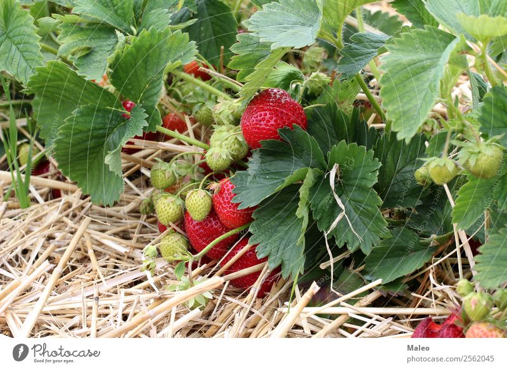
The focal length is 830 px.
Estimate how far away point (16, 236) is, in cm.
59.5
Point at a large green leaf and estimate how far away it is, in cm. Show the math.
Location: (414, 77)
Edges: (398, 137), (429, 27)
Apparent size = √((429 − 398)² + (137 − 27)²) = 114 px
Actual size ≈ 5.7 cm
Depth = focal length × actual size / apparent size = 830 × 5.7 / 114 = 41.5 cm
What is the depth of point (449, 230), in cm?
49.1
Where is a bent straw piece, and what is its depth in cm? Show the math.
Location: (166, 306)
Edges: (101, 336), (222, 278)
Apparent size = √((222 − 101)² + (336 − 278)²) = 134 px
Actual size ≈ 7.8 cm
Depth = focal length × actual size / apparent size = 830 × 7.8 / 134 = 48.3 cm
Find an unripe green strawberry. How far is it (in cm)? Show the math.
Location: (230, 141)
Edges: (215, 129), (246, 153)
Apparent size = √((246 − 215)² + (153 − 129)²) = 39 px
Actual size ≈ 2.5 cm
Depth = focal length × actual size / apparent size = 830 × 2.5 / 39 = 53.2 cm
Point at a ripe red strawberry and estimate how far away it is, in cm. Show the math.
Location: (270, 116)
Edges: (243, 132), (296, 102)
Apparent size = √((296 − 243)² + (132 − 102)²) = 61 px
Actual size ≈ 3.7 cm
Depth = focal length × actual size / apparent size = 830 × 3.7 / 61 = 50.3 cm
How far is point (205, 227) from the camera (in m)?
0.53
